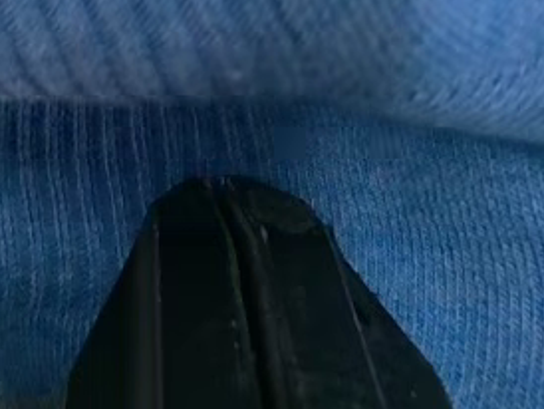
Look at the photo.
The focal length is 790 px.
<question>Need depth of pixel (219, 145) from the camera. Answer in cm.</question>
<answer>approx. 9.1 centimetres</answer>
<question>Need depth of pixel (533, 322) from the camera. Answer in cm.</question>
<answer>approx. 9.7 centimetres</answer>
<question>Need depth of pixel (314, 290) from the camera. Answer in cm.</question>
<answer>approx. 7.2 centimetres</answer>
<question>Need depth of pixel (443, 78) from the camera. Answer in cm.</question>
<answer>approx. 9.4 centimetres</answer>
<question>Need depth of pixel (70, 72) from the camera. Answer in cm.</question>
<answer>approx. 7.7 centimetres</answer>
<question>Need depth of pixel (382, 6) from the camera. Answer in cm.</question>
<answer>approx. 8.4 centimetres</answer>
